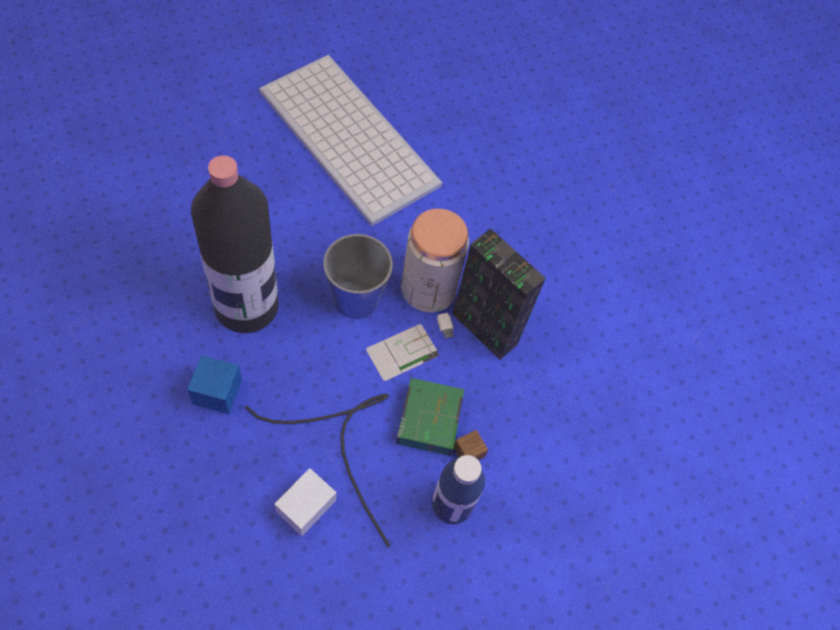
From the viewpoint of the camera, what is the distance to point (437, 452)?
3.797 feet

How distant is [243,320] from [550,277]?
0.442 m

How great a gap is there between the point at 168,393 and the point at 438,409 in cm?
35.1

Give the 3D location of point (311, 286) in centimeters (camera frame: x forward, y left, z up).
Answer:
(125.7, 15.3, 4.0)

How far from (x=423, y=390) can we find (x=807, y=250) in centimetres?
64.5

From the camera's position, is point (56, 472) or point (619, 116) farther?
point (619, 116)

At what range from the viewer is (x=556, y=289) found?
1.291 meters

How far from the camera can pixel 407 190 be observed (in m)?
1.328

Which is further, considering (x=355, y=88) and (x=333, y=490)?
(x=355, y=88)

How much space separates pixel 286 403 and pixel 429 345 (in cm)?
20.9

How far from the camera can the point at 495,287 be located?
111.1 centimetres

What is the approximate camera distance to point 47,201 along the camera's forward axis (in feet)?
4.211

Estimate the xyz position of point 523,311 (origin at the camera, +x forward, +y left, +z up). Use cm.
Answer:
(112.1, -12.9, 0.4)

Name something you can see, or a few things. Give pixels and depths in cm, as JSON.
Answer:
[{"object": "cube", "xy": [471, 445], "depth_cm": 113.6}, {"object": "box", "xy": [496, 293], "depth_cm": 111.9}]

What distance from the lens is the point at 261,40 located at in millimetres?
1461

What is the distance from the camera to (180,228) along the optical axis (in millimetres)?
1282

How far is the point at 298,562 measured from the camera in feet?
3.544

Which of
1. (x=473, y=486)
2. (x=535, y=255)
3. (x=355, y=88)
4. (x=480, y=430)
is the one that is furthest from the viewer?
(x=355, y=88)
